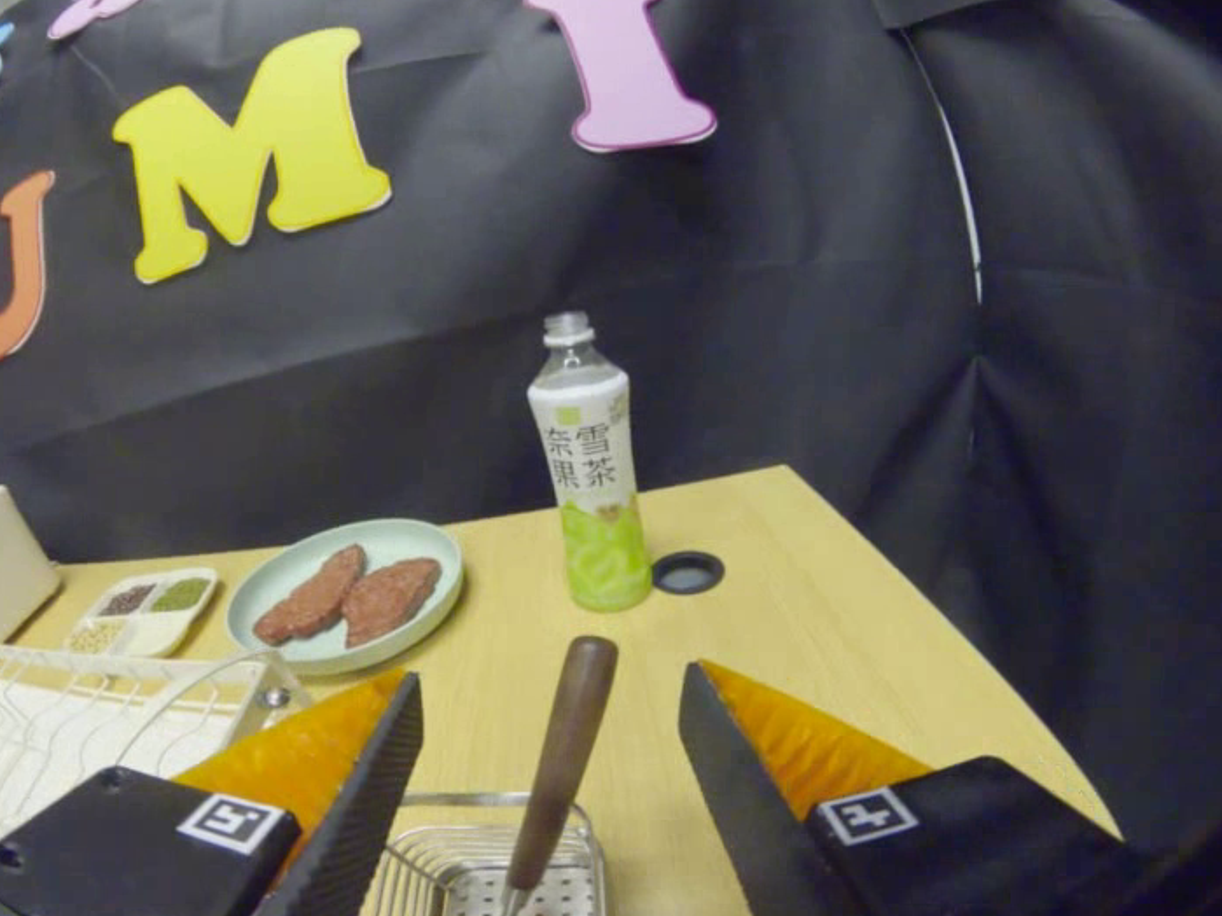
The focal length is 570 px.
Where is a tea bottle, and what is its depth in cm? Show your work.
Position in the image: (591, 478)
Opposite edges: (547, 468), (632, 457)
Size in the image = sqrt((632 - 547)^2 + (468 - 457)^2) = 86 px
Actual size: about 5.3 cm
Depth = focal length * actual size / size in the image = 570 * 5.3 / 86 = 35.1 cm
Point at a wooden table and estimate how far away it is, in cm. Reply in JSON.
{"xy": [815, 635], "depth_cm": 29.5}
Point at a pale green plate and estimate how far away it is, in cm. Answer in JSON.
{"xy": [422, 548], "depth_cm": 47.6}
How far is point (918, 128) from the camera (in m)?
0.51
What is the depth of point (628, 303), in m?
0.60
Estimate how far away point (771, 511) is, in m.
0.48
